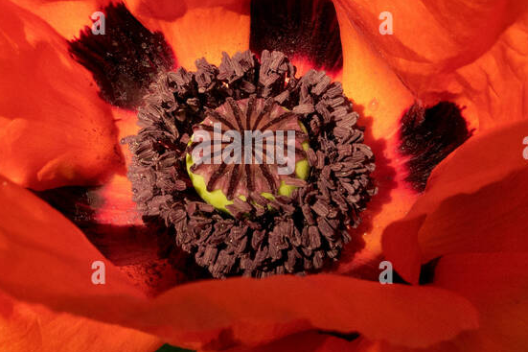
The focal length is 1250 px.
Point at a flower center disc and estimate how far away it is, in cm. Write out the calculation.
Location: (251, 164)
Opposite edges: (136, 111), (363, 211)
Span in the image = √((363 - 136)² + (211 - 111)²) = 248 px
Actual span ≈ 3.8 cm
Distance from the camera = focal length · actual span / span in the image = 1250 · 3.8 / 248 = 19.2 cm
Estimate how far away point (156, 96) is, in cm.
19.7
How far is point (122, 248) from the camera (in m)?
0.195
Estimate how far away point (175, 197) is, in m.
0.190
